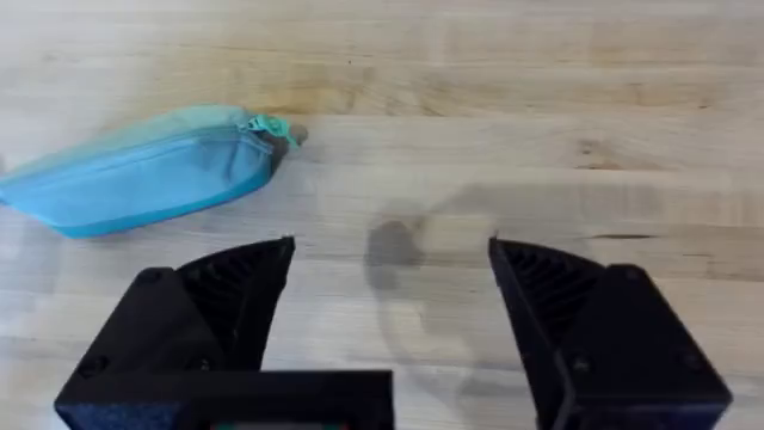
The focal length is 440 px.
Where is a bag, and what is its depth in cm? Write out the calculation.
Position in the image: (142, 179)
Edge pixels: (19, 210), (290, 129)
Span in pixels = sqrt((290 - 19)**2 + (210 - 129)**2) = 283 px
Actual span ~ 24.0 cm
Depth = focal length * actual span / span in pixels = 440 * 24.0 / 283 = 37.3 cm
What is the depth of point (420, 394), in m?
0.391
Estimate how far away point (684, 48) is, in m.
0.381
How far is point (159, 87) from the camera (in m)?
0.433
